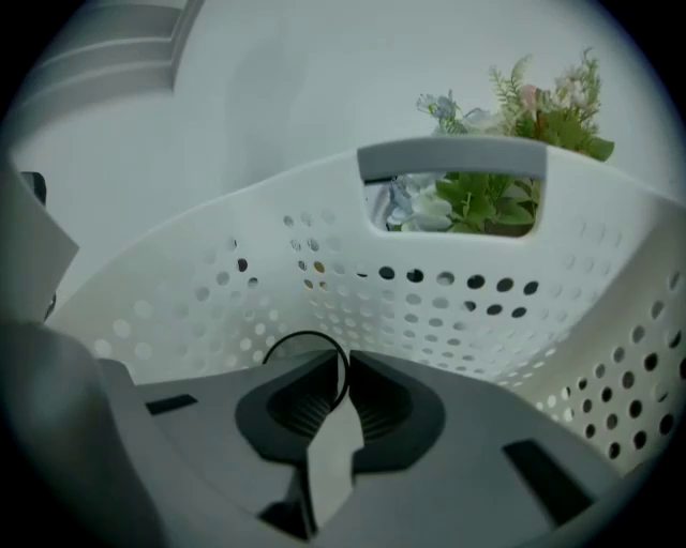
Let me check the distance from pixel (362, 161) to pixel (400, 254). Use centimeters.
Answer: My estimate is 5 cm.
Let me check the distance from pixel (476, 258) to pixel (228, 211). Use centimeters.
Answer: My estimate is 14 cm.
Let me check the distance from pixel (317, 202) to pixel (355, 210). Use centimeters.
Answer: My estimate is 2 cm.
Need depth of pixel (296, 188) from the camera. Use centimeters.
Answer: Depth: 8 cm.
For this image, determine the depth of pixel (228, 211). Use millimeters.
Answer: The depth is 89 mm.
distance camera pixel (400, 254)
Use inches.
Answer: Roughly 3 in.
